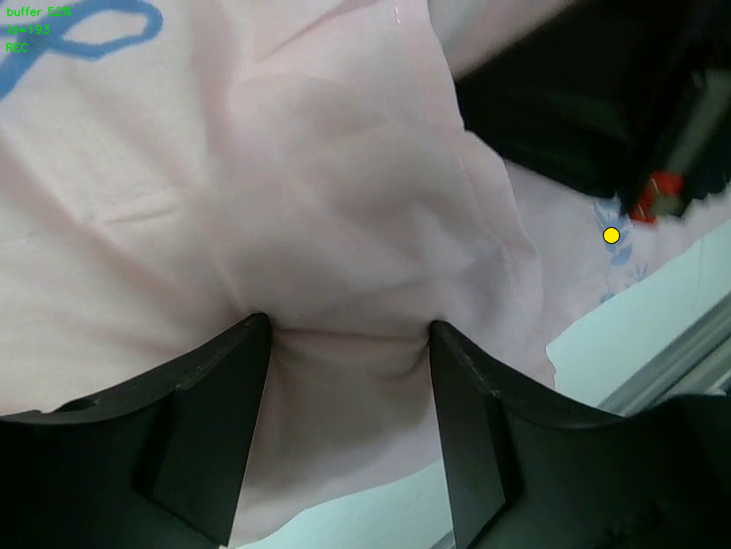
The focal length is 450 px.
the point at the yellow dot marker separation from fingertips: 181 mm
